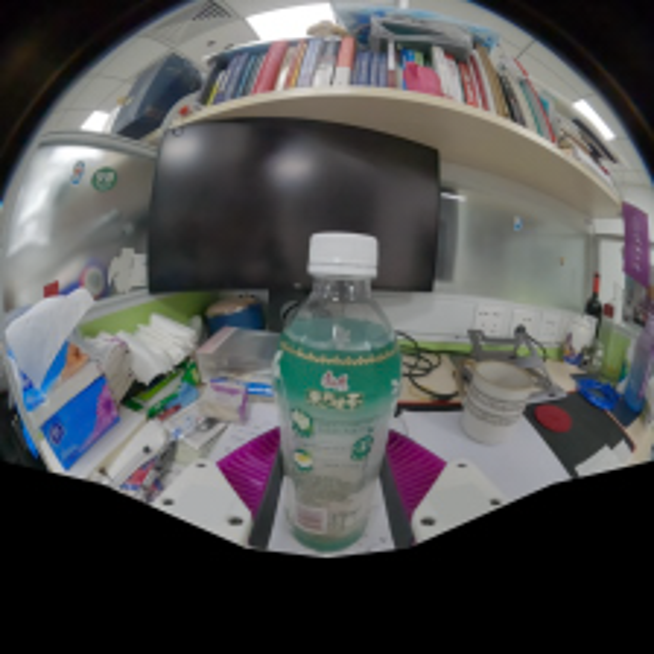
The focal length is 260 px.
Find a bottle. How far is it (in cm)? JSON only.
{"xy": [337, 363], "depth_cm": 9.3}
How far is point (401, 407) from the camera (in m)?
0.352
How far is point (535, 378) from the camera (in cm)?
41.6
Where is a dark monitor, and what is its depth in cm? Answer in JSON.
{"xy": [237, 202], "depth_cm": 37.3}
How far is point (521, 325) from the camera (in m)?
0.514
